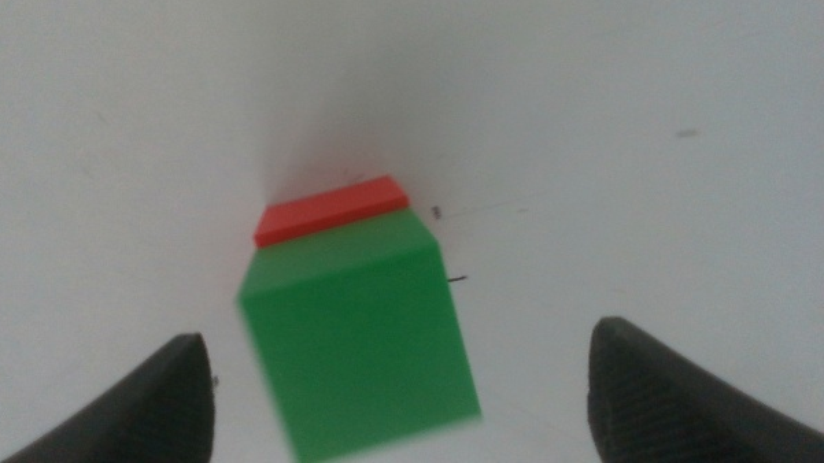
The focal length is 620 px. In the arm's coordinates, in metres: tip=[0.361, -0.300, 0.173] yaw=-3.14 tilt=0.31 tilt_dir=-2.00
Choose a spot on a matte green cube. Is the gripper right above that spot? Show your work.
Matte green cube: pixel (347, 300)
Spot straight below the gripper: (390, 326)
Error right in the picture ≈ -0.010 m
Error up in the picture ≈ 0.007 m
Picture right, in the arm's axes = (cos(yaw), sin(yaw)) = (cos(-3.14), sin(-3.14)) = (-1.000, -0.002)
Picture up, in the arm's axes = (-sin(yaw), cos(yaw)) = (0.002, -1.000)
Move = error right × picture right + error up × picture up = -0.010 × (-1.000, -0.002) + 0.007 × (0.002, -1.000) = (0.010, -0.007) m
Goal = tip + move = (0.361, -0.300) + (0.010, -0.007) = (0.371, -0.307) m
Length of the move = √(0.010² + (-0.007)²) = 0.012 m
Lined up (within 0.02 m)? 0.012 < 0.02, so yes
